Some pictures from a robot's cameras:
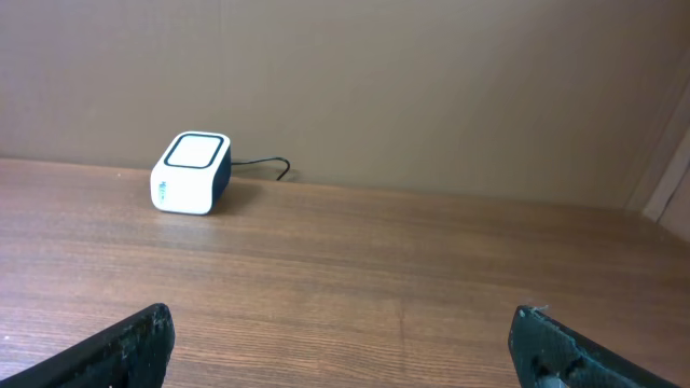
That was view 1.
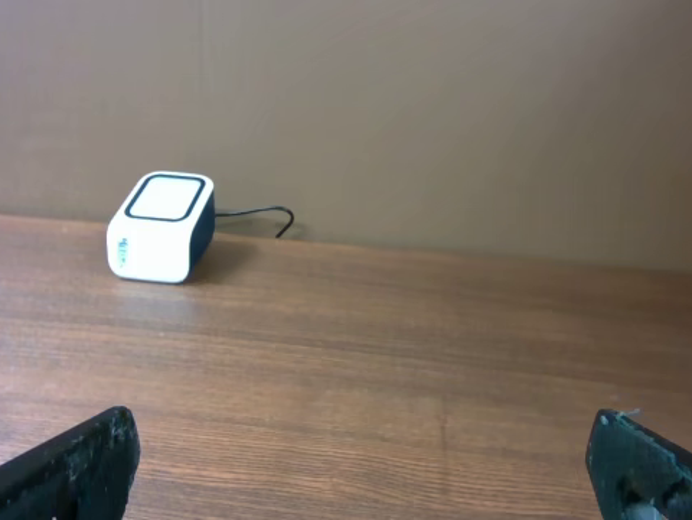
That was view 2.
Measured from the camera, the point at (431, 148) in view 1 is 24 inches away.
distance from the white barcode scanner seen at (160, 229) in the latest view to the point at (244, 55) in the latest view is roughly 9 inches
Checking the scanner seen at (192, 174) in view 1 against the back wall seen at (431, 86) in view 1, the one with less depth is the scanner.
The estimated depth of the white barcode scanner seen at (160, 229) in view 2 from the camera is 19 inches.
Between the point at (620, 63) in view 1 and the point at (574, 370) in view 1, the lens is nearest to the point at (574, 370) in view 1.
